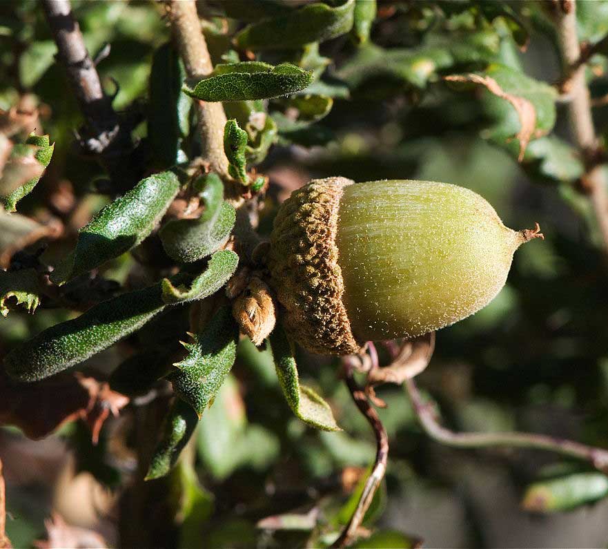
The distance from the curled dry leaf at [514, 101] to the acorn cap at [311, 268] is 4.1 cm.
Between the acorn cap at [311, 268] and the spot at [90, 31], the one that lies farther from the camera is the spot at [90, 31].
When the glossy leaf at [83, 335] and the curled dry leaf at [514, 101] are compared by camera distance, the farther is the curled dry leaf.
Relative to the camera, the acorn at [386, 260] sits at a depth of 11.0 cm.
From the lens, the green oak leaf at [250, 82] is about 10.9 cm away.
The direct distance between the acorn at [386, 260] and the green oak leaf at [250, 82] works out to 2.1 cm.
